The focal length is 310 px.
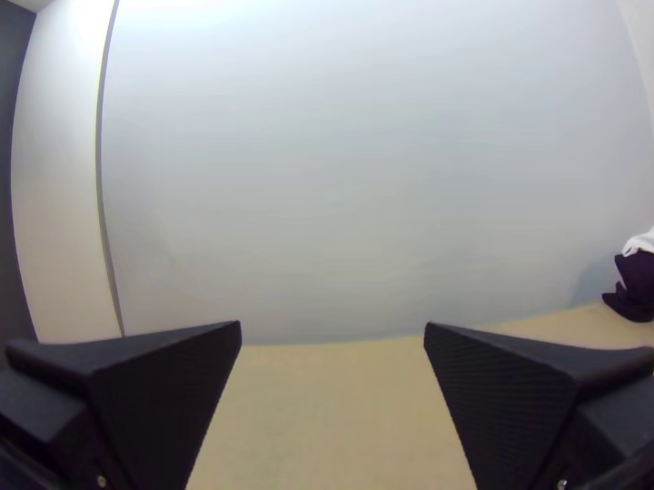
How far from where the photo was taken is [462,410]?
7.8 cm

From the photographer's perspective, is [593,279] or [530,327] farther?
[593,279]

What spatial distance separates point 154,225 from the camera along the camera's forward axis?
0.717 m

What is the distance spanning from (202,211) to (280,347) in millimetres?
367

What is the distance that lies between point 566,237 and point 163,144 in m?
1.113

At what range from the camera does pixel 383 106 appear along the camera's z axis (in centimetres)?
66.4

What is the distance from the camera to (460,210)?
0.695 meters

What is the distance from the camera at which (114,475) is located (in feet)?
0.122

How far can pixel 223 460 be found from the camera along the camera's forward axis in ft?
0.980

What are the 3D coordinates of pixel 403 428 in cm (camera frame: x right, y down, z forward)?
(9.8, 23.7, 34.6)

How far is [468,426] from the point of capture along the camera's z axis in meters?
0.074

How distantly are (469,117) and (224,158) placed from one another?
0.594 meters

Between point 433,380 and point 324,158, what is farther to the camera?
point 324,158

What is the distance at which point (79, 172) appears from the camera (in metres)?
0.705

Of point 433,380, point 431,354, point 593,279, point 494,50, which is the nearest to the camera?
point 431,354

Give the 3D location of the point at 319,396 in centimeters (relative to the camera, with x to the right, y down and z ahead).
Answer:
(-1.2, 22.9, 43.4)

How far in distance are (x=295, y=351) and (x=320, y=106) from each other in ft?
1.750

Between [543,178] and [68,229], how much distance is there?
138.8 cm

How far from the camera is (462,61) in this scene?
63.7cm

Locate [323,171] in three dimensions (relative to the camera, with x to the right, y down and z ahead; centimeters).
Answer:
(-0.7, -16.6, 69.0)

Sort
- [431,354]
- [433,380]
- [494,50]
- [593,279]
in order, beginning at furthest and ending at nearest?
[593,279], [494,50], [433,380], [431,354]

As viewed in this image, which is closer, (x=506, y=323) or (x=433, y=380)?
(x=433, y=380)

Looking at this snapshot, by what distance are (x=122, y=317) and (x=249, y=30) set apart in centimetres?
86.3
